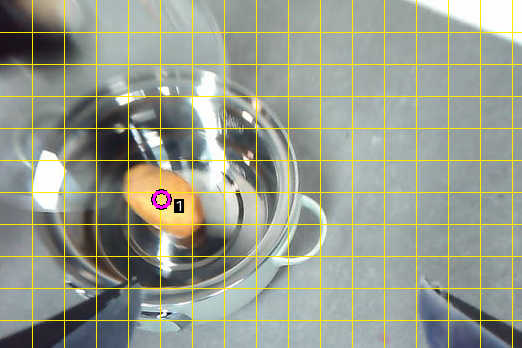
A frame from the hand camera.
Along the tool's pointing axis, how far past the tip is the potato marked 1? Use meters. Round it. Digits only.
0.26

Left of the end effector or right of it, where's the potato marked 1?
left

